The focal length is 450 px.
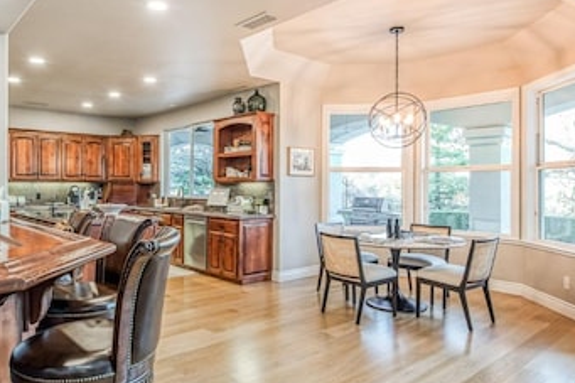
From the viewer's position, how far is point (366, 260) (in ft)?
16.6

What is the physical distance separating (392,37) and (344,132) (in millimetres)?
1760

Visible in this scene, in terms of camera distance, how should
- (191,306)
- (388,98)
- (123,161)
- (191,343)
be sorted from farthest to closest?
1. (123,161)
2. (388,98)
3. (191,306)
4. (191,343)

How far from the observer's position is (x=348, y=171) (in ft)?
21.6

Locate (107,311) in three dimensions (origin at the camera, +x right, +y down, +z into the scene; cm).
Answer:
(-90, 59, 216)

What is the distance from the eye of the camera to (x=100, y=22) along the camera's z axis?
370 centimetres

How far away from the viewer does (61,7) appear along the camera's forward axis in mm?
3348

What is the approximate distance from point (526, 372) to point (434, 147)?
3.32 metres

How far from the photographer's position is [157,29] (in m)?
3.92

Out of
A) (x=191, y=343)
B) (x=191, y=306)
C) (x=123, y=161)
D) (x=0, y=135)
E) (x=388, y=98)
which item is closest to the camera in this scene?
(x=0, y=135)

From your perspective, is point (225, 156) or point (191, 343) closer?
point (191, 343)

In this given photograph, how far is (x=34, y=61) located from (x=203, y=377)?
3.95 m

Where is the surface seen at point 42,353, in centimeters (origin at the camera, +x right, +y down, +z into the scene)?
(-83, 55, 146)

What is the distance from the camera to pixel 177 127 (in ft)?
26.2

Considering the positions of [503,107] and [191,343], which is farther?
[503,107]

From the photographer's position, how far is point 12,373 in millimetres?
1439

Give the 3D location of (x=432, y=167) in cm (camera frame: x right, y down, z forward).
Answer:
(185, -32, 617)

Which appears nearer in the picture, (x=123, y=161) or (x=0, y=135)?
(x=0, y=135)

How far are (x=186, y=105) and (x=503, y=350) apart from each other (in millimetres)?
5861

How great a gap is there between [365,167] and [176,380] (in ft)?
14.0

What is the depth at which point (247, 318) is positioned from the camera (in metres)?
4.46

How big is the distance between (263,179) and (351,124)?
152 centimetres

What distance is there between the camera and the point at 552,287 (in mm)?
5065
